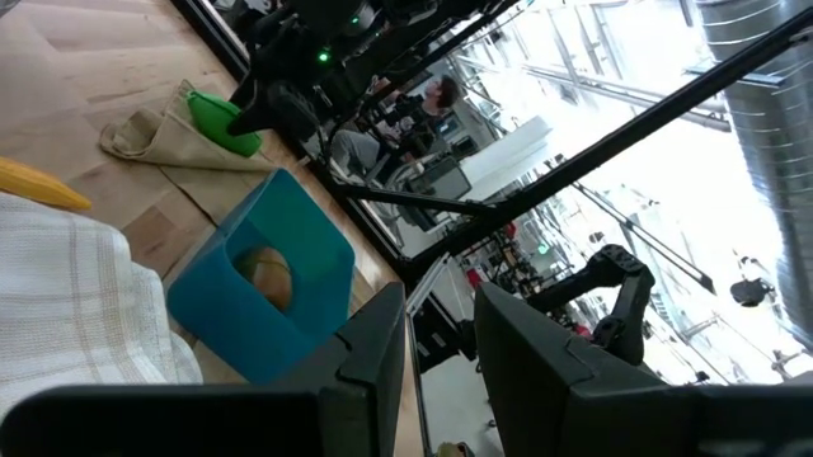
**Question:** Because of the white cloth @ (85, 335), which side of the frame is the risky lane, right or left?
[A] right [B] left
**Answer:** [B]

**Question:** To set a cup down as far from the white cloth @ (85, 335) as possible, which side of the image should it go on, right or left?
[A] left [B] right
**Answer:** [B]

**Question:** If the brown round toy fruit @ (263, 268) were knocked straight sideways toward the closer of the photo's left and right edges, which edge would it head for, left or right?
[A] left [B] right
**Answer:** [A]

